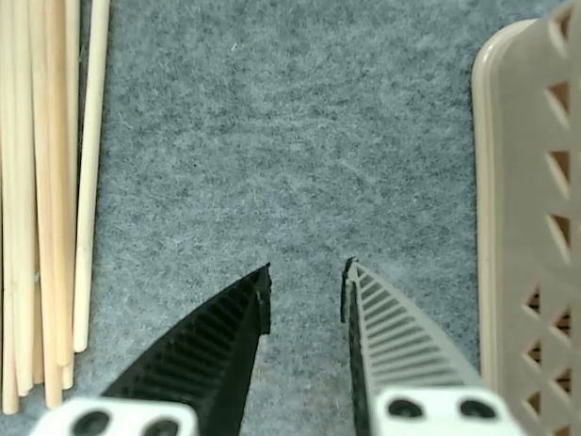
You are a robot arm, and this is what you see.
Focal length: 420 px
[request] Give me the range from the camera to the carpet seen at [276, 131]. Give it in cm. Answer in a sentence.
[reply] Along the camera's viewing axis, the carpet seen at [276, 131] is 15.1 cm out.
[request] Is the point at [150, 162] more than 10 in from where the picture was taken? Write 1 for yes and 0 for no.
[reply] 0
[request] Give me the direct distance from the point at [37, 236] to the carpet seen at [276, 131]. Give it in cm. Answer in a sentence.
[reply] Going straight from the point at [37, 236] to the carpet seen at [276, 131] covers 9.6 cm.
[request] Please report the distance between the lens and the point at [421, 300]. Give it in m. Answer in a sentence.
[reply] The z-distance from the camera to the point at [421, 300] is 0.156 m.
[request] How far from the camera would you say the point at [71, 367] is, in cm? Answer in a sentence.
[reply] Along the camera's viewing axis, the point at [71, 367] is 16.6 cm out.
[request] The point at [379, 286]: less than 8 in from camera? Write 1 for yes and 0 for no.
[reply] 1
